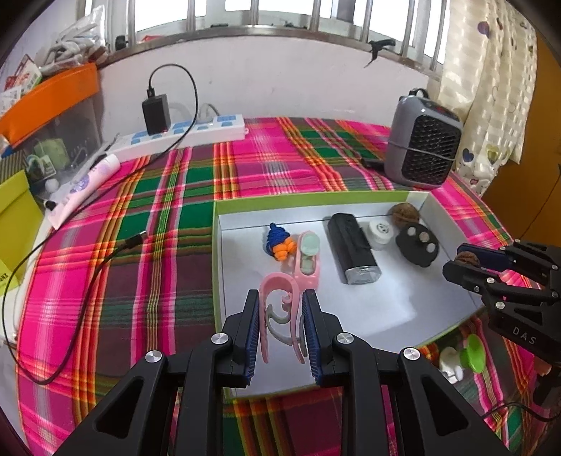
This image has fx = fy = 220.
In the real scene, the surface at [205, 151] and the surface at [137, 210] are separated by 15 cm, point to point.
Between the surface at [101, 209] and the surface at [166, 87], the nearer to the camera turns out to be the surface at [101, 209].
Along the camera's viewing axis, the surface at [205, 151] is 31 cm out.
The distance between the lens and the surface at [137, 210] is 21 cm.
